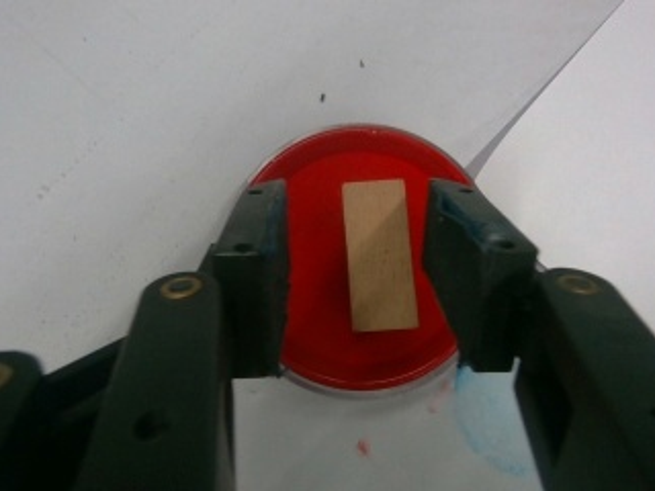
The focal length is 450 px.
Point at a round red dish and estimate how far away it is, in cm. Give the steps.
Location: (346, 361)
Edges: (352, 127), (395, 385)
Apparent size = √((395 - 352)² + (385 - 127)²) = 262 px
Actual size ≈ 7.5 cm
Distance from the camera = focal length × actual size / apparent size = 450 × 7.5 / 262 = 12.9 cm
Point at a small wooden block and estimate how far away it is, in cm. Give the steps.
Location: (373, 199)
Edges: (374, 181), (386, 330)
Apparent size = √((386 - 374)² + (330 - 181)²) = 149 px
Actual size ≈ 3.9 cm
Distance from the camera = focal length × actual size / apparent size = 450 × 3.9 / 149 = 11.8 cm
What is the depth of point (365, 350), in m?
0.124
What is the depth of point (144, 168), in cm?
14.7
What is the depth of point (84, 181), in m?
0.147
